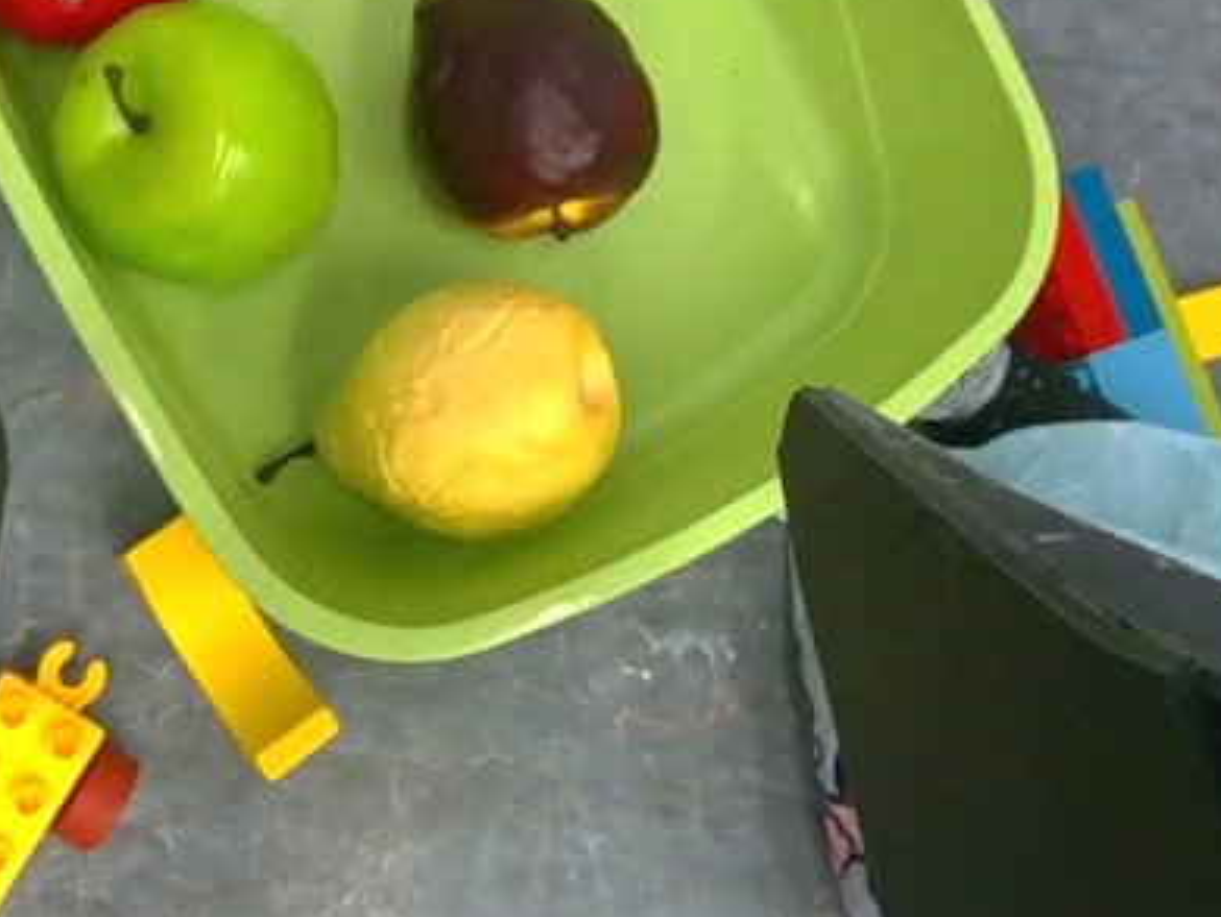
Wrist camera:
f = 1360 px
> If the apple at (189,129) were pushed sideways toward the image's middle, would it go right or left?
Right.
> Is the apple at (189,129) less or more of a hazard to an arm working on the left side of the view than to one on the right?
More.
